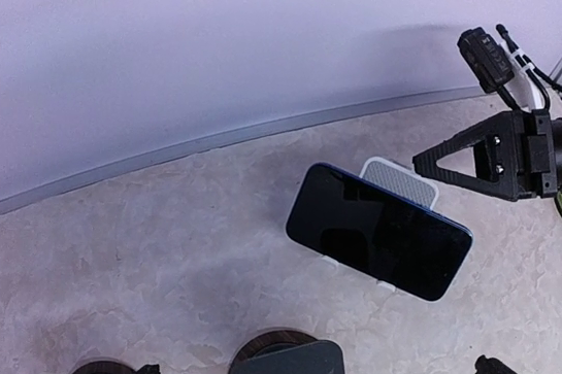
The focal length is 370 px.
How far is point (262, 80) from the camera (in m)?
0.369
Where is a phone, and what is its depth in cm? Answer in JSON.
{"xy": [348, 218], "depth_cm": 29.0}
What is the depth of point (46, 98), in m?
0.263
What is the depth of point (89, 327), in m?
0.266
